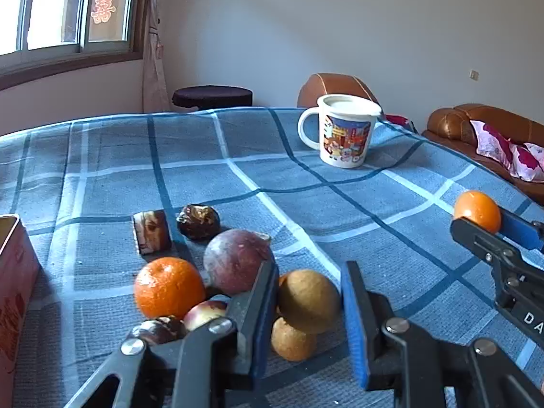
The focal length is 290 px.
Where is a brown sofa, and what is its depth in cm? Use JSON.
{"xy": [535, 130], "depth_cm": 232.5}
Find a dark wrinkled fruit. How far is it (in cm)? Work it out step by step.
Pixel: (198, 221)
Edges: (199, 204), (199, 242)
Apparent size = 242 - 204 = 38 px
Real size ≈ 3.4 cm
Distance = focal length · real size / apparent size = 290 · 3.4 / 38 = 25.9 cm
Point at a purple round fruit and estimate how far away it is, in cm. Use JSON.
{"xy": [236, 261], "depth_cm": 17.3}
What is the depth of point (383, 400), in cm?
13.6
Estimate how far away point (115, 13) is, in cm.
148.5
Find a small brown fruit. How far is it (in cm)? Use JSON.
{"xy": [294, 340], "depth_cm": 15.0}
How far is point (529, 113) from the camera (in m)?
2.54
